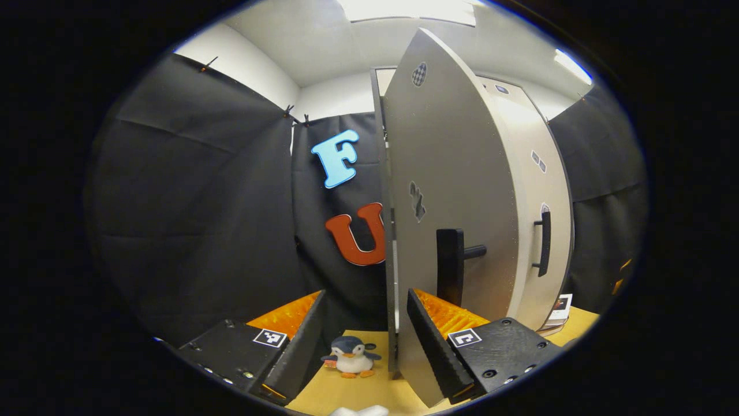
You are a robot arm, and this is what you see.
I want to know how far the spot at pixel (288, 328) is from the camera. Don't use digits.
Eight centimetres

From where this photo was taken, how far away is the spot at pixel (297, 95)? Don't use digits.
One hundred forty-nine centimetres

What's the range from the camera to the spot at pixel (294, 193)? Don't use digits.
One hundred centimetres

If I drew a straight line from the spot at pixel (297, 95) to the spot at pixel (246, 175), how long would it be? Don't use digits.
One hundred fifty-one centimetres

Which is more close to camera, the spot at pixel (238, 295) or the spot at pixel (246, 175)?
The spot at pixel (238, 295)

